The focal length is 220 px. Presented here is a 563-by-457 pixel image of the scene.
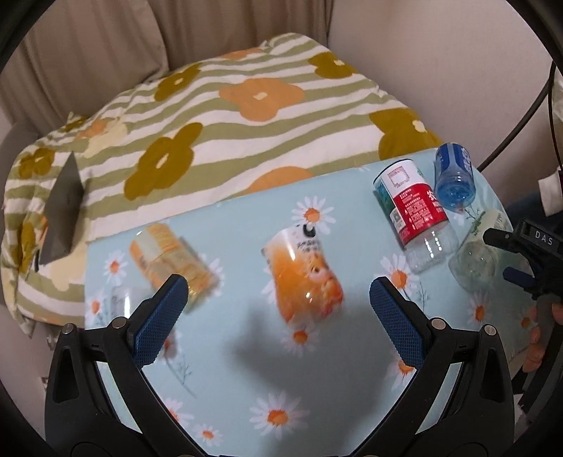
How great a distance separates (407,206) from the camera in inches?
8.20

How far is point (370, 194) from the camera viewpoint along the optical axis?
27.2 centimetres

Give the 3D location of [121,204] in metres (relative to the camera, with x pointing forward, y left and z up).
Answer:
(0.509, 0.461, 0.031)

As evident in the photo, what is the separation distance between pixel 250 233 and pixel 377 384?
233 mm

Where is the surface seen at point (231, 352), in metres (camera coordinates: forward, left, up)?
(0.191, 0.052, -0.145)

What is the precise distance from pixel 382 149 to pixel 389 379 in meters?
0.44

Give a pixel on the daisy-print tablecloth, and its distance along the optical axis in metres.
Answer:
(246, 386), 0.172 metres

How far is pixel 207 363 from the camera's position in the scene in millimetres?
184

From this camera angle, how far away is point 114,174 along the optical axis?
0.58 m

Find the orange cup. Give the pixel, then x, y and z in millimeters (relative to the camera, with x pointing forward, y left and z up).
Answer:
[304,277], at (172, -20, -51)

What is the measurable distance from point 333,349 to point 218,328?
0.12 meters

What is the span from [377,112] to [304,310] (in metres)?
0.55

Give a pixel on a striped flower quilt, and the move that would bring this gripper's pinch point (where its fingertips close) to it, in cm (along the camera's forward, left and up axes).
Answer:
(210,123), offset (44.9, 20.5, 30.7)

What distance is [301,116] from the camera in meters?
0.62

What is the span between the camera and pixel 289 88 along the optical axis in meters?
0.70

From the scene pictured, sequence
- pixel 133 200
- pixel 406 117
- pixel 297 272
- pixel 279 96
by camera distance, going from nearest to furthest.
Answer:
pixel 297 272
pixel 406 117
pixel 133 200
pixel 279 96

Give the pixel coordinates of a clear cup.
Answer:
[474, 260]

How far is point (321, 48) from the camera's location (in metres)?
0.82

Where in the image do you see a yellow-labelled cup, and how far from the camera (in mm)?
(165, 260), 184 mm

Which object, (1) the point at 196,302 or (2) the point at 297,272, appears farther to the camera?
(1) the point at 196,302

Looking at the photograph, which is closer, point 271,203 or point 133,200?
point 271,203

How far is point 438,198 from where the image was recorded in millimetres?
253
